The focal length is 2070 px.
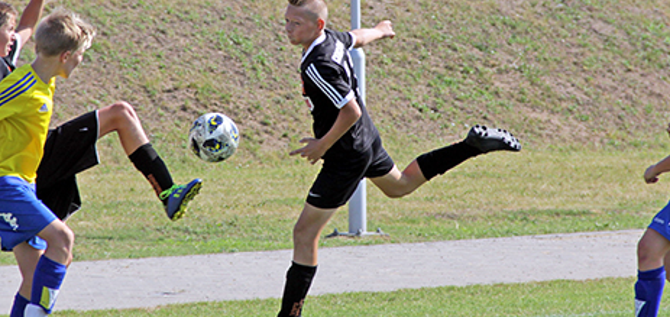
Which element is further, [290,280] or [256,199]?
[256,199]

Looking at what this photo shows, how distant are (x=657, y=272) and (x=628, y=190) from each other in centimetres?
2474

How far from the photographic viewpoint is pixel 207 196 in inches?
1335

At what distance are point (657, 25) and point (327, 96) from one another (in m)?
52.0

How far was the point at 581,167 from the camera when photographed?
141 ft

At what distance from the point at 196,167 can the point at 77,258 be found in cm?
1872

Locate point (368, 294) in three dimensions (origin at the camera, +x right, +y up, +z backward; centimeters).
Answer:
(28, -115, -1754)

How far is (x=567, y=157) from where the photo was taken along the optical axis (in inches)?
1851

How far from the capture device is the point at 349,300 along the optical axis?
17066 millimetres

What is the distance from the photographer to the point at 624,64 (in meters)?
58.7

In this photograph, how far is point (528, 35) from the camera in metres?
59.3

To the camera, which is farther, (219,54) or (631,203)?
(219,54)

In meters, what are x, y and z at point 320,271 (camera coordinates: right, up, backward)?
(-0.14, -1.12, -20.51)

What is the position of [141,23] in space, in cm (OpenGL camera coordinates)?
(-471, 327, -5013)

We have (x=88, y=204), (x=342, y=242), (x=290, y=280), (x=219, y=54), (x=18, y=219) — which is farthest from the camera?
(x=219, y=54)

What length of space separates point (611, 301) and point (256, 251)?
314 inches

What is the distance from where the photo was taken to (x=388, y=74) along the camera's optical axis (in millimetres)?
52820

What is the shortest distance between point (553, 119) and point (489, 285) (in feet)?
113

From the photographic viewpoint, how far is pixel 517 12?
61164mm

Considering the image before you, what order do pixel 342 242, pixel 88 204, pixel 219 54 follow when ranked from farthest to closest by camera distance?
pixel 219 54 > pixel 88 204 > pixel 342 242

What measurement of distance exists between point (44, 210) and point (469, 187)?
26.6 meters

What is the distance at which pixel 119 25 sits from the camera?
4949cm

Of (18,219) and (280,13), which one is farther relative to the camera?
(280,13)
